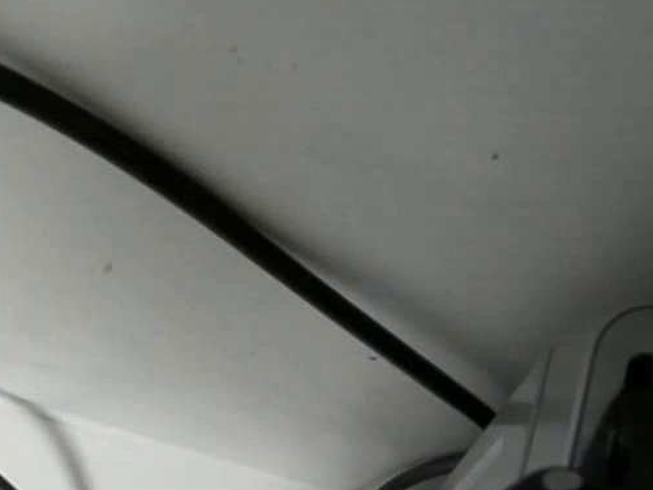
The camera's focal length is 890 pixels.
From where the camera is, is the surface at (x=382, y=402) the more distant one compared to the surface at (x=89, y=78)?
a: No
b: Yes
b
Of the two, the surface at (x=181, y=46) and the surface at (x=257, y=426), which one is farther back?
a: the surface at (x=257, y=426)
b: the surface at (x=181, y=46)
a
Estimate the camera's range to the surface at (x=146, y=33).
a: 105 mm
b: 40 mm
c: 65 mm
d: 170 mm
d
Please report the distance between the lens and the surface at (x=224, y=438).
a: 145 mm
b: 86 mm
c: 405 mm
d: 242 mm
c
